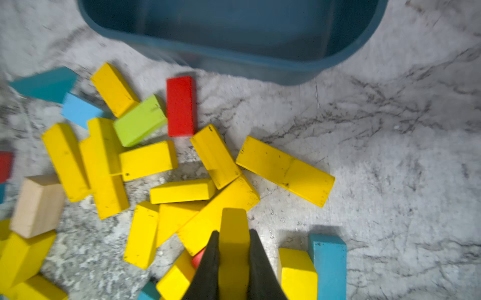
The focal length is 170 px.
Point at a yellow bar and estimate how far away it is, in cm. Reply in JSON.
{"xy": [306, 181], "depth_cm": 16.1}
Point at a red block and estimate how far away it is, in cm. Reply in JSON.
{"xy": [181, 86], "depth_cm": 18.3}
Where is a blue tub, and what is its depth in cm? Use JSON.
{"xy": [276, 41], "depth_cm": 18.2}
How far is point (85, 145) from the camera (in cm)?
20.1
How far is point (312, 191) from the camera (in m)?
0.160
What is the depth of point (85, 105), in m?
0.204
